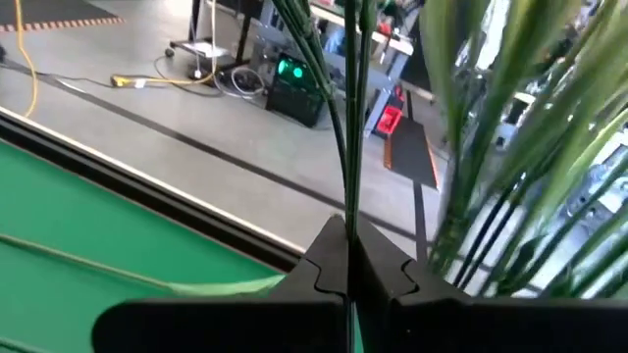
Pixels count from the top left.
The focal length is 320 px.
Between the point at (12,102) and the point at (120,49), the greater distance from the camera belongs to the point at (120,49).
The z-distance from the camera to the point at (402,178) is 8.1 ft.
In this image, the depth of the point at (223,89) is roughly 8.7 ft.
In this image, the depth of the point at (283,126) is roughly 8.1 ft.
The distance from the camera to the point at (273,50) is 8.7 ft.
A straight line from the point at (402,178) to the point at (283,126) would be 3.3 ft long.
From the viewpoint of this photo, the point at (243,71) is 9.1 ft away.
